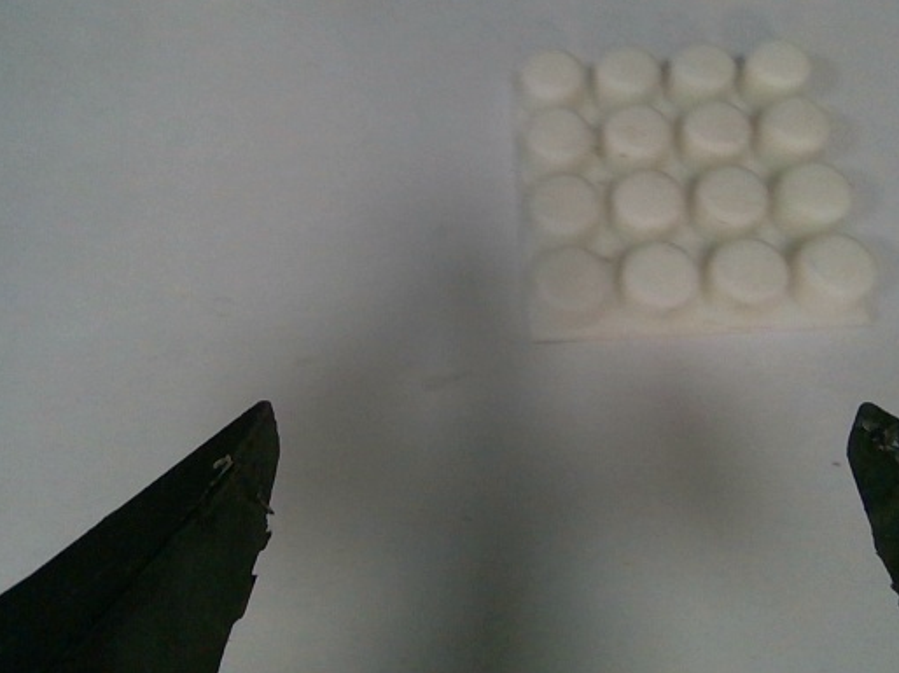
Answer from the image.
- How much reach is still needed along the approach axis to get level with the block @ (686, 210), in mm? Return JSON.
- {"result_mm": 171}
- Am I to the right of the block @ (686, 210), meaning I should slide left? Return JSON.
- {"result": false}
